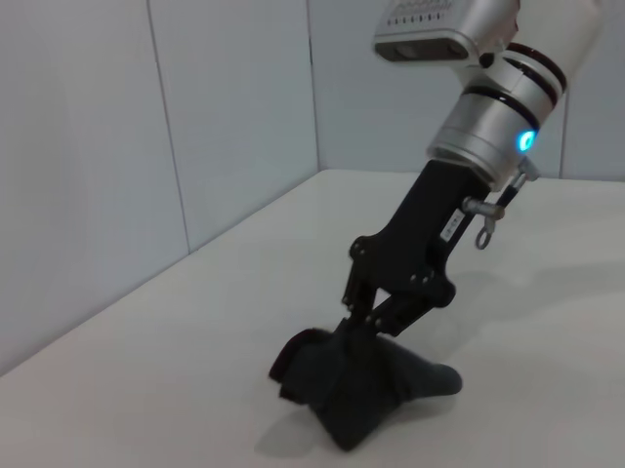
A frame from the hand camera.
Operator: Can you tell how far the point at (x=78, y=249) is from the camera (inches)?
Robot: 23.1in
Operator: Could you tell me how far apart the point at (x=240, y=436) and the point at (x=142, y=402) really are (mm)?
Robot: 94mm
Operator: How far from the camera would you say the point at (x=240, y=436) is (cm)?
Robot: 42.3cm
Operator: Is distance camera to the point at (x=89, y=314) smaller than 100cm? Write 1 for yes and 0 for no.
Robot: 1
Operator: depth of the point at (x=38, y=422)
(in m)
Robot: 0.452m
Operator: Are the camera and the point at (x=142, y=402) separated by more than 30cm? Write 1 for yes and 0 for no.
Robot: 1
